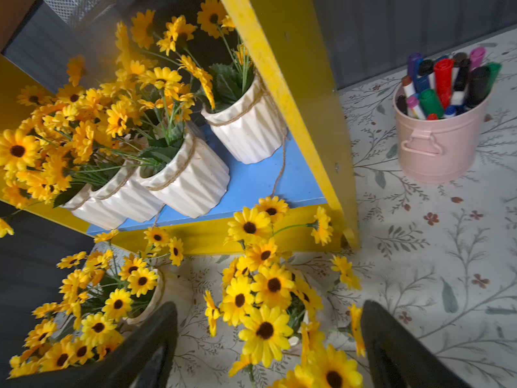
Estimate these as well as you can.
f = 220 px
left or right for the white pot located at (x=248, y=127) Answer: The answer is left.
gap between jaw tips and the blue board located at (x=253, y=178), in mm? Answer: Around 209 mm, I'd say.
How much should the hand move up or down, in its own frame, to line up with the white pot located at (x=248, y=127), in mm? Answer: Estimate: 36 mm up.
Tell me the along-axis distance from the gripper's tips to the white pot located at (x=248, y=127). In mm, please. Answer: 199 mm in the pointing direction.
